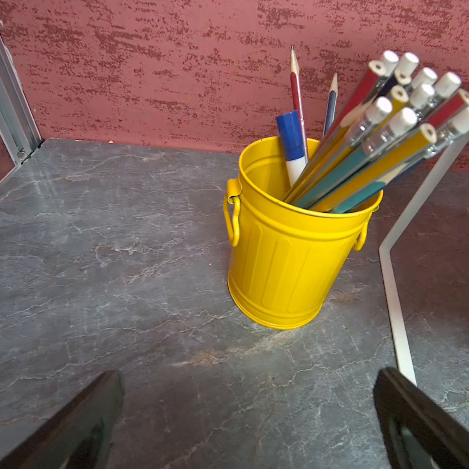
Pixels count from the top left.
Is the yellow pen bucket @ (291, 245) beyond where the jaws end up after a 100 millimeters advance along their pointing direction?
a. Yes
b. No

b

For the next grasp on the yellow pen bucket, shift left or shift right?
a. left
b. right

b

Is the yellow pen bucket higher or lower than the gripper's aim point in the wrist camera, and by what distance?

Up by 9 millimeters.

